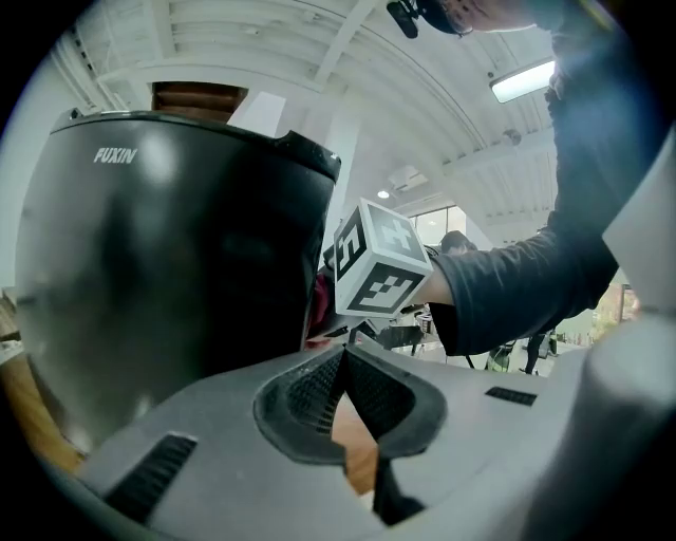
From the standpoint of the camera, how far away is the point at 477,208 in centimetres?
242.3

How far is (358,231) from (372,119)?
6.471 feet

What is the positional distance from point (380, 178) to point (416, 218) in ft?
8.725

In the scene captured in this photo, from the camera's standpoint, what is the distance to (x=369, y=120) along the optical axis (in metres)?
1.324

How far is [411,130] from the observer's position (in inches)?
59.13

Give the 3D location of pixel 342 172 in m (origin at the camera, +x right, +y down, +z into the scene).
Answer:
(0.018, -0.726, 1.131)

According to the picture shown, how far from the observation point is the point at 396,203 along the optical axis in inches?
274.78

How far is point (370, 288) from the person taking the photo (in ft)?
0.400

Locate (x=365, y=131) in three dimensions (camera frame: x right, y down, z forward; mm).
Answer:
(284, -1503, 1453)

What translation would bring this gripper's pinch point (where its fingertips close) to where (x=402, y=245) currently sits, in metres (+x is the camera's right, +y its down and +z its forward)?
(0.041, -0.070, 0.010)

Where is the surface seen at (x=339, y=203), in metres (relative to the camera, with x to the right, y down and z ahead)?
(-0.006, -0.465, 1.126)

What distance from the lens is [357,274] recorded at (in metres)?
0.113

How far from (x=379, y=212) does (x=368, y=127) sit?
77.18 inches

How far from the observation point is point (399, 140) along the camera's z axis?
4.901ft

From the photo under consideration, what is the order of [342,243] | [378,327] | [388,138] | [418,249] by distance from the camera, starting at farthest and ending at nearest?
1. [388,138]
2. [378,327]
3. [342,243]
4. [418,249]

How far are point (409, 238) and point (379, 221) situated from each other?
3.1 cm

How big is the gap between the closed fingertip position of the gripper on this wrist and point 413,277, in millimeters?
68

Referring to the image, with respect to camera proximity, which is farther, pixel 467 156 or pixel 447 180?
pixel 447 180

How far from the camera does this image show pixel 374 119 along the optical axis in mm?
1328

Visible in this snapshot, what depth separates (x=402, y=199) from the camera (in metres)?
6.602

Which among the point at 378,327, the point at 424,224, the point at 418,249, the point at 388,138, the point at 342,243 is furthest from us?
the point at 424,224

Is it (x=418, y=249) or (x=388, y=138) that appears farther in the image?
(x=388, y=138)

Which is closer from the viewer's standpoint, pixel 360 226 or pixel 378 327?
pixel 360 226

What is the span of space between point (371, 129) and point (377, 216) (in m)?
1.970

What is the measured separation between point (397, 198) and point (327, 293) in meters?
7.664
